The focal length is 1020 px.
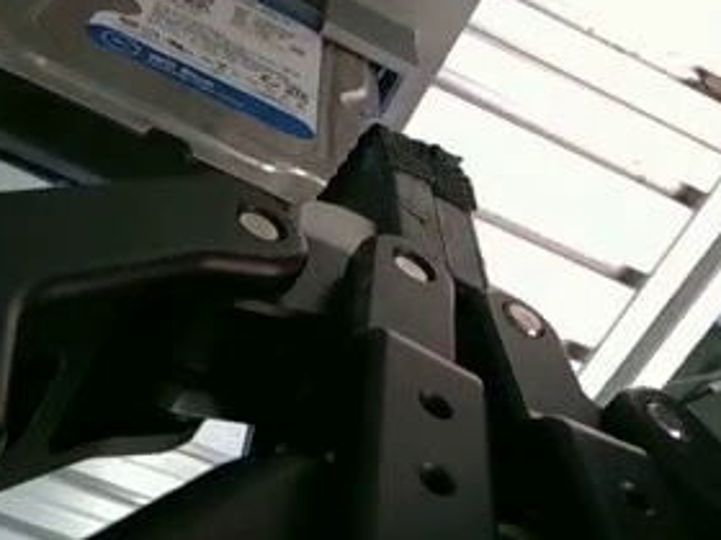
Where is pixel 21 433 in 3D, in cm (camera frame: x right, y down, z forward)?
(-3.3, 1.6, 9.8)

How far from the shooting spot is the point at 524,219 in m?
0.393

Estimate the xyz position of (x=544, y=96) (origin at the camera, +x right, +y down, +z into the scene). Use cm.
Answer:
(6.6, -6.3, 36.7)

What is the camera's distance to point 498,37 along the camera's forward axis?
1.167 feet

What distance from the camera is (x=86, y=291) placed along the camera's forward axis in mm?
95

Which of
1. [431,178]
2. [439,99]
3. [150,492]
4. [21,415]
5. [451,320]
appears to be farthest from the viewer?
[150,492]

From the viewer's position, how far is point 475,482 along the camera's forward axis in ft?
0.298

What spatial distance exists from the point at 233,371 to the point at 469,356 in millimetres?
32

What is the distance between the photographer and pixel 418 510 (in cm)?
8.3

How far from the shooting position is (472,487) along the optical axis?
90 mm

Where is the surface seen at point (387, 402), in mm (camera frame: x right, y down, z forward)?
(2, 12, 94)

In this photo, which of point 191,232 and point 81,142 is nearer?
point 191,232

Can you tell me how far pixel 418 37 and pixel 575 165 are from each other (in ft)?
0.263

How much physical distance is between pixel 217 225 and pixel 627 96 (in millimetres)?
285

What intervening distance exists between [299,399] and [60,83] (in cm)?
11.7

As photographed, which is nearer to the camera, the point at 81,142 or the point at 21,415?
the point at 21,415

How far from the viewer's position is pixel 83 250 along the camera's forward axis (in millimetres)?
97

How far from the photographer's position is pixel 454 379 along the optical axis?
0.341 ft

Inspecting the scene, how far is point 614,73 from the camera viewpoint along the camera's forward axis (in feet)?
1.194

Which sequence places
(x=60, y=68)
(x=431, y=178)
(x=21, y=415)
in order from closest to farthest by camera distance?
(x=21, y=415), (x=431, y=178), (x=60, y=68)

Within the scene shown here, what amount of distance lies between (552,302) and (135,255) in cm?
32.7

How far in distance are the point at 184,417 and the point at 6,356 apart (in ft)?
0.111

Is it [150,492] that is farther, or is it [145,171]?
[150,492]
